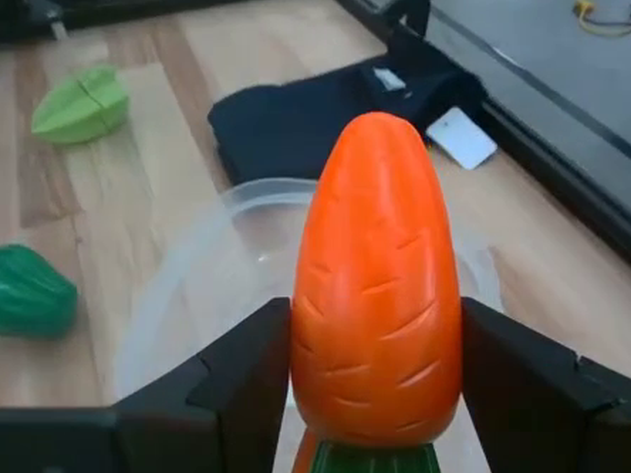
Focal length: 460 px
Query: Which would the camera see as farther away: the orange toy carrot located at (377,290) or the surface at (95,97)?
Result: The surface at (95,97).
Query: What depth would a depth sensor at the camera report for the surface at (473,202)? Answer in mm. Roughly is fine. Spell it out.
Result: Three hundred forty-two millimetres.
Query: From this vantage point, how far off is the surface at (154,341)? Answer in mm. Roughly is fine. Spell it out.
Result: Two hundred eighteen millimetres.
